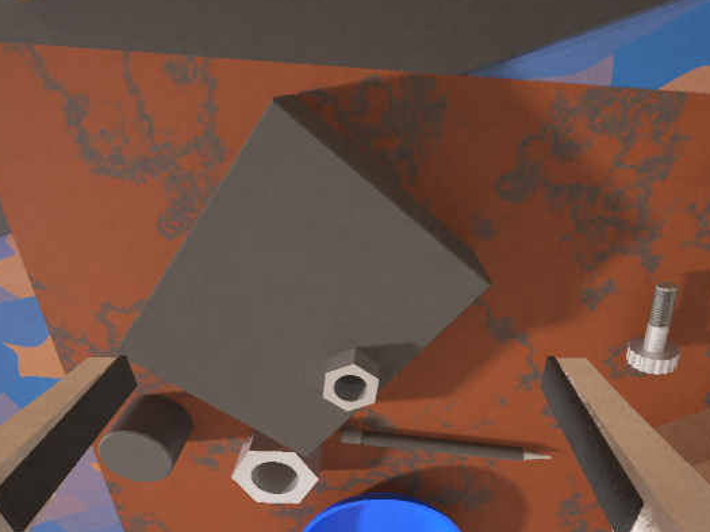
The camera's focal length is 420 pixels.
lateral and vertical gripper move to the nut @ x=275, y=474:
46 millimetres left; 133 millimetres down
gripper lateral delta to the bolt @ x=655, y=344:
128 millimetres right
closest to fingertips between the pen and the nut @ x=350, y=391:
the nut
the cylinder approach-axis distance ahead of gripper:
62 millimetres
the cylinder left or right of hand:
left
